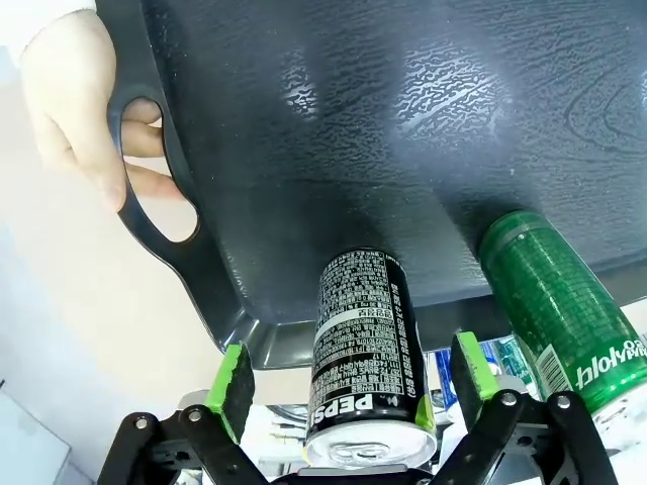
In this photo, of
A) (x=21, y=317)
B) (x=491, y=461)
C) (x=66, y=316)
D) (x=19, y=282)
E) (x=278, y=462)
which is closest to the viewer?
(x=491, y=461)

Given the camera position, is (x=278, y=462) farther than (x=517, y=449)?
Yes

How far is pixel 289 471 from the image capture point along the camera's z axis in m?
0.97

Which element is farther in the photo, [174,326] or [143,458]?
[174,326]

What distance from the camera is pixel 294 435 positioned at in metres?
0.81

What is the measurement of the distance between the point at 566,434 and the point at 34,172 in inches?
22.12

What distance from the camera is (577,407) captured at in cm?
8.1

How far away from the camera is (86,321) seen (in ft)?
1.68

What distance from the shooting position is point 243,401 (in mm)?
124

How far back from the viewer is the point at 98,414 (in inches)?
97.98

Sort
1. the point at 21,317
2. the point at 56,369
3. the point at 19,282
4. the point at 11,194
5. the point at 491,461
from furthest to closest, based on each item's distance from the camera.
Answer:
1. the point at 56,369
2. the point at 21,317
3. the point at 19,282
4. the point at 11,194
5. the point at 491,461

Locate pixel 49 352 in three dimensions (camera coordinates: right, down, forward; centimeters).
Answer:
(-203.6, 78.3, 210.1)

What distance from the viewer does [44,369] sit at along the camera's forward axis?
7.363 ft

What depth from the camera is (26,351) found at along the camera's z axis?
7.066 ft

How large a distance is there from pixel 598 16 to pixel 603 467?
23.3cm

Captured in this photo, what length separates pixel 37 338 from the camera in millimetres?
2036

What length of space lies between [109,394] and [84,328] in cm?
232.7

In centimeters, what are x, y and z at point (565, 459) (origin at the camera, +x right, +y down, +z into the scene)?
(6.3, 5.5, 6.8)

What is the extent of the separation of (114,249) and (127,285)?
6.0 cm

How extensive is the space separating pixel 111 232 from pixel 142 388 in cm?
34.3

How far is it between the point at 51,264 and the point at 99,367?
0.23 m

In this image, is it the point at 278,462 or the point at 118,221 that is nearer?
the point at 118,221

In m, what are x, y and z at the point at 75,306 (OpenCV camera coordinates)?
(-0.404, 0.097, 0.497)
